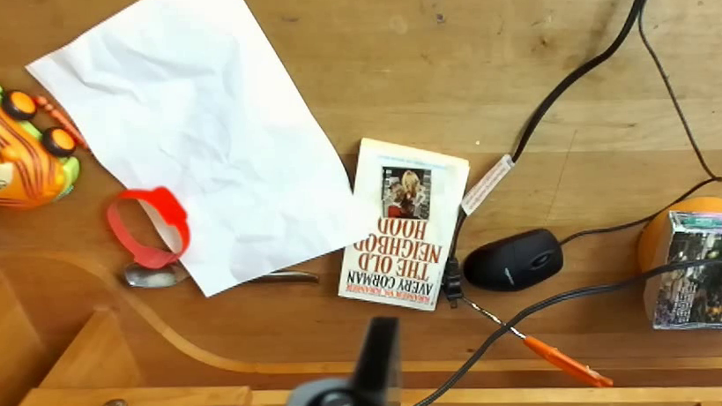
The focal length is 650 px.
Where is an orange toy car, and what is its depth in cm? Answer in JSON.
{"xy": [15, 157], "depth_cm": 59.0}
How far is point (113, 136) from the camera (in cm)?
62.2
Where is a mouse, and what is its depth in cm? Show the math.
Location: (517, 261)
Edges: (466, 278), (561, 248)
Span in pixels = √((561 - 466)² + (278 - 248)²) = 100 px
True span ≈ 10.6 cm
Depth = focal length × true span / span in pixels = 650 × 10.6 / 100 = 68.9 cm
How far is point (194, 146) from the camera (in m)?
0.627
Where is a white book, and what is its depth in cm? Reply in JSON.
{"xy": [411, 179], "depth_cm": 62.8}
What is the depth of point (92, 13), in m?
0.560
